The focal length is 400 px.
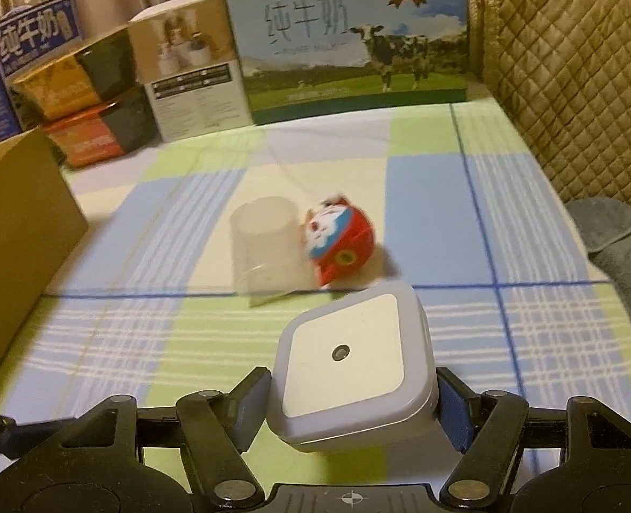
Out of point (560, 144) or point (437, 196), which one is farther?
point (560, 144)

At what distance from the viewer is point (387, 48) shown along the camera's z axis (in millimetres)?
418

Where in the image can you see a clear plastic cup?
[265, 243]

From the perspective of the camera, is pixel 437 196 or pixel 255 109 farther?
pixel 255 109

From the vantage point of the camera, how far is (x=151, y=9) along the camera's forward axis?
0.42 metres

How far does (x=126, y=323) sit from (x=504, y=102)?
556mm

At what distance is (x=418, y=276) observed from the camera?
10.32 inches

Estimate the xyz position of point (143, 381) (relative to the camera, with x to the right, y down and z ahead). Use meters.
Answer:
(-0.114, 0.080, 0.236)

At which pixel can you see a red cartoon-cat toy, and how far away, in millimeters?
(339,241), 242 millimeters

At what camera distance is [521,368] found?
196 mm

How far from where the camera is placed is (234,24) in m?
0.40

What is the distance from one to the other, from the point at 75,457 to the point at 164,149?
0.50 metres

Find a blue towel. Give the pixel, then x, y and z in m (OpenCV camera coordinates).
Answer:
(625, 241), at (0.505, -0.033, 0.511)

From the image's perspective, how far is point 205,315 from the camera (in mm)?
269

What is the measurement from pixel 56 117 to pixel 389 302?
0.55m

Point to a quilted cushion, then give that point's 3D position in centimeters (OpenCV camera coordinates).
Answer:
(582, 86), at (40.2, -27.2, 47.3)

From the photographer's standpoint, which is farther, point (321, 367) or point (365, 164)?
point (365, 164)

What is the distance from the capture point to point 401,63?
43.0 cm

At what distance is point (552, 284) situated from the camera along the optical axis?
235mm

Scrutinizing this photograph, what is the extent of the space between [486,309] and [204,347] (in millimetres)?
182

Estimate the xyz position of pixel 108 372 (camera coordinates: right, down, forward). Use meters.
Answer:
(-0.147, 0.078, 0.245)
